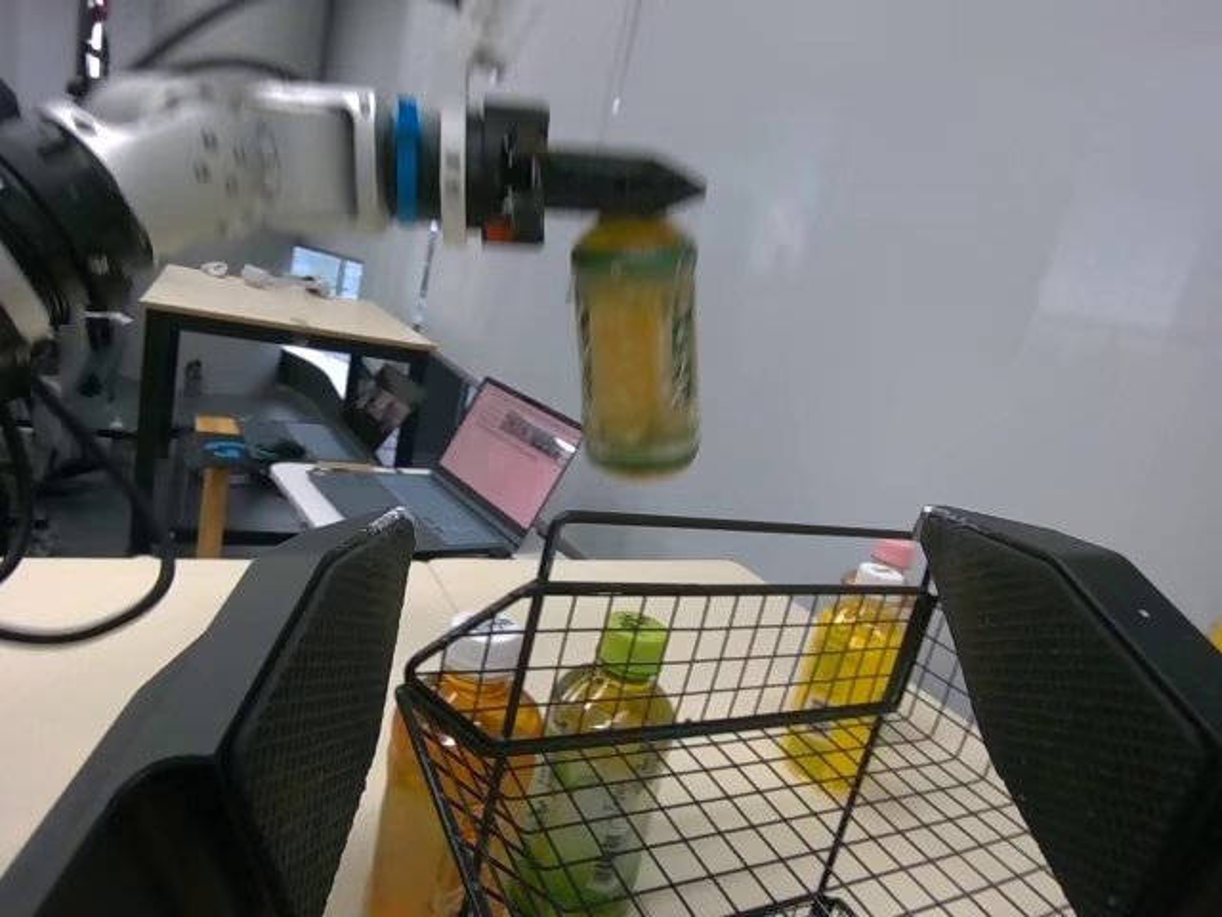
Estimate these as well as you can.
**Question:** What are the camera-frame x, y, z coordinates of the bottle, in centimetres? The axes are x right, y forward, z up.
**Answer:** (0.9, 30.9, 8.3)

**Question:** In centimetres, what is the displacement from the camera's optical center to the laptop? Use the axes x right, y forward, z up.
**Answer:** (-19.8, 110.5, -6.2)

